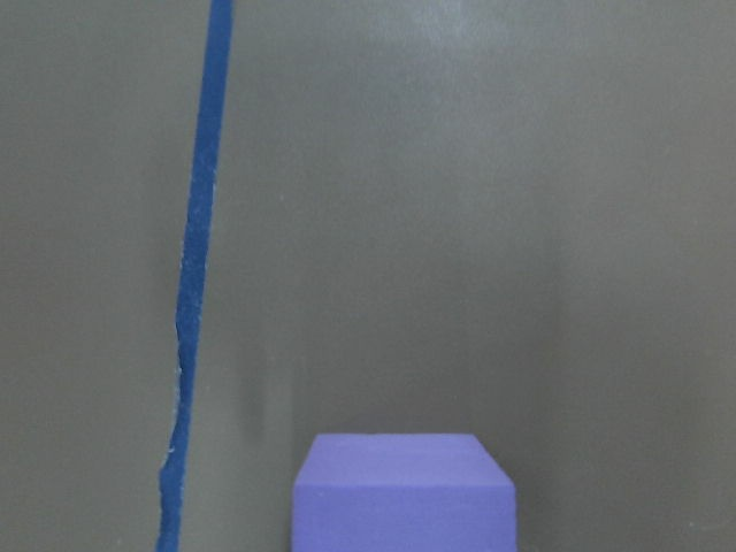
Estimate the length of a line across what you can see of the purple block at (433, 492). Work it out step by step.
Actual size ≈ 5.8 cm
Opposite edges: (292, 492), (515, 492)
Size in pixels = 515 - 292 = 223 px
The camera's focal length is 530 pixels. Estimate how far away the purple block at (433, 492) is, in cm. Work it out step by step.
Distance from the camera = focal length × actual size / size in pixels = 530 × 5.8 / 223 = 13.8 cm
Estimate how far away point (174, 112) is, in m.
0.214
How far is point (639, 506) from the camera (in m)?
0.205
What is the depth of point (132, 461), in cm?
20.4
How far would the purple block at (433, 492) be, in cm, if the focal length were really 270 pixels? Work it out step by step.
Distance from the camera = focal length × actual size / size in pixels = 270 × 5.8 / 223 = 7.0 cm
